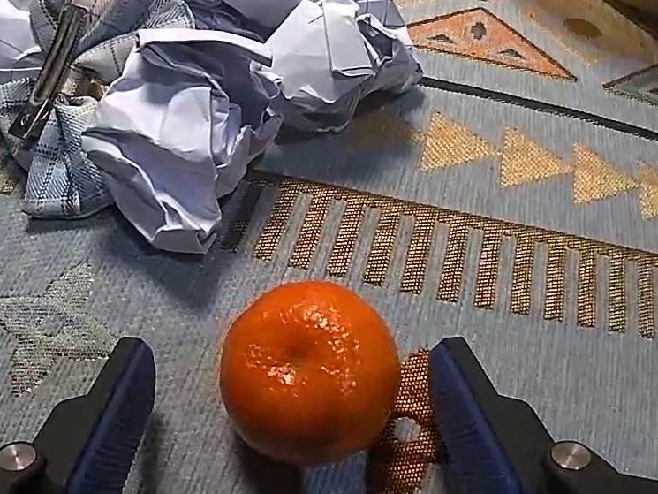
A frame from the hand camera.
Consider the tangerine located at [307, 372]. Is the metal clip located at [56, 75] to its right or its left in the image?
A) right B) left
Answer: B)
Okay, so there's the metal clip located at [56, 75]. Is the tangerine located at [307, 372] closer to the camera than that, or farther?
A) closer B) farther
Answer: A)
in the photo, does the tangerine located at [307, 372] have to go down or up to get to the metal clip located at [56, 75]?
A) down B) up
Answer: B)
